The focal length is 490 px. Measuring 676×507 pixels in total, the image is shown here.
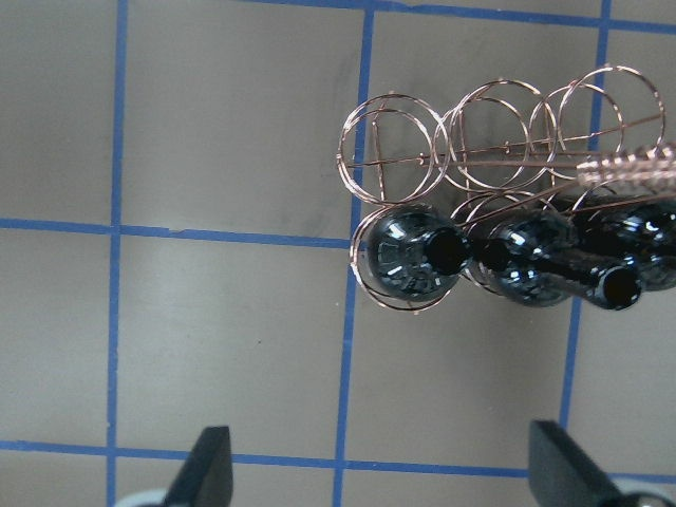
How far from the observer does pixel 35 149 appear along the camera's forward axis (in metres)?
0.488

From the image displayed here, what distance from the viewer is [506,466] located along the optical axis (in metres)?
0.527

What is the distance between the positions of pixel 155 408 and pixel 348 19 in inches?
17.52

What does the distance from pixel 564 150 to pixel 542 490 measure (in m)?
0.427

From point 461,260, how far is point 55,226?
0.432 m

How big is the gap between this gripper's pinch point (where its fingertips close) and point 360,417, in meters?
0.379

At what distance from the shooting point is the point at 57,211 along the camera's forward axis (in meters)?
0.494

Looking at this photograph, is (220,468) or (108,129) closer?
(220,468)

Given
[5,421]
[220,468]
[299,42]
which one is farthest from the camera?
[5,421]

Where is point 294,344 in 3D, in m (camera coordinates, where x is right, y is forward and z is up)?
(-0.053, 0.511, -0.099)

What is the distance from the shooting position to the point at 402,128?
0.492m

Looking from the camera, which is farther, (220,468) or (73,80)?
(73,80)

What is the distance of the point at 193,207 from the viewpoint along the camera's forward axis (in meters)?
0.496

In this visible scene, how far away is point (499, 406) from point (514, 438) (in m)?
0.041

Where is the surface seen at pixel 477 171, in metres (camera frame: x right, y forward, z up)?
(0.136, 0.497, 0.080)

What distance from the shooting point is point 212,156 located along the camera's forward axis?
0.492 metres

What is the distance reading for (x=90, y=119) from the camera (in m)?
0.486

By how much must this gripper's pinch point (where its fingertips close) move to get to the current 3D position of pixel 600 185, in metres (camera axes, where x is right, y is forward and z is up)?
(0.089, 0.030, 0.085)

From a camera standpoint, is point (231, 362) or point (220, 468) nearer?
point (220, 468)

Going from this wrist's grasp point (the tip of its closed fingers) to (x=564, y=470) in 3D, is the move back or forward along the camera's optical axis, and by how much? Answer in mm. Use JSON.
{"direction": "back", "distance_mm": 38}

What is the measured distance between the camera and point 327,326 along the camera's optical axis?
0.510m

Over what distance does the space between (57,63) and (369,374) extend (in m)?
0.444

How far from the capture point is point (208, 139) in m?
0.490

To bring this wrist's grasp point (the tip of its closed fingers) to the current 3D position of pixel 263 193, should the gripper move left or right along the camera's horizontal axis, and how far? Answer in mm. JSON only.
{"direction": "left", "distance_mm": 93}

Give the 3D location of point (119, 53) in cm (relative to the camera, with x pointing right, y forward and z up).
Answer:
(-22.2, 48.1, 19.5)

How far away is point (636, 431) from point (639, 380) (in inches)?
2.24

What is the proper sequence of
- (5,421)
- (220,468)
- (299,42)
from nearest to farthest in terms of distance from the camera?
(220,468), (299,42), (5,421)
